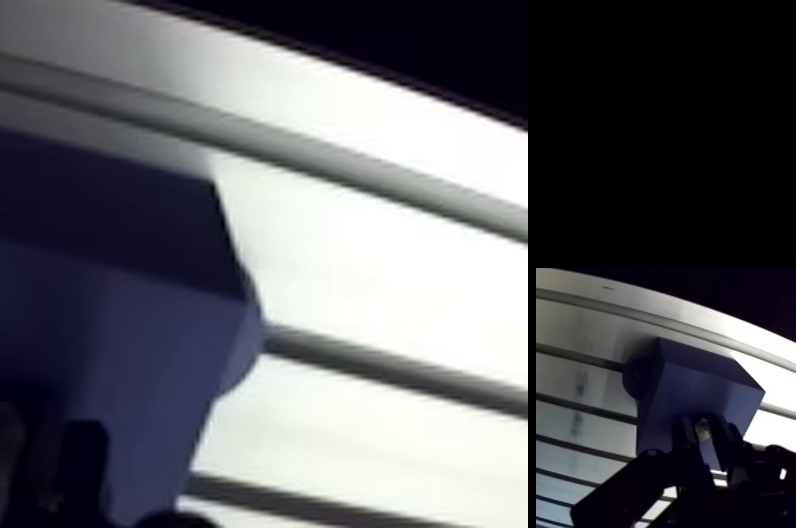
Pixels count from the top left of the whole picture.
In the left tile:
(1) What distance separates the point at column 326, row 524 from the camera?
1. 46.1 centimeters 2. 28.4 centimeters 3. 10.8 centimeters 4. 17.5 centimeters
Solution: 2.
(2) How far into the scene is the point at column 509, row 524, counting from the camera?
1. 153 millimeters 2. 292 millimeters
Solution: 2.
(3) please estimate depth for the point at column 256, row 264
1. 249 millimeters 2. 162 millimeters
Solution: 1.
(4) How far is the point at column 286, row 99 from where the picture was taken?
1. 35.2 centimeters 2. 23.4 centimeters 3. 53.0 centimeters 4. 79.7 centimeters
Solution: 2.
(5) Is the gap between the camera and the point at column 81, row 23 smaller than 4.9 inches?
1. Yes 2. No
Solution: 2.
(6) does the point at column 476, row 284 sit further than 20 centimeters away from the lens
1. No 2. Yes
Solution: 2.
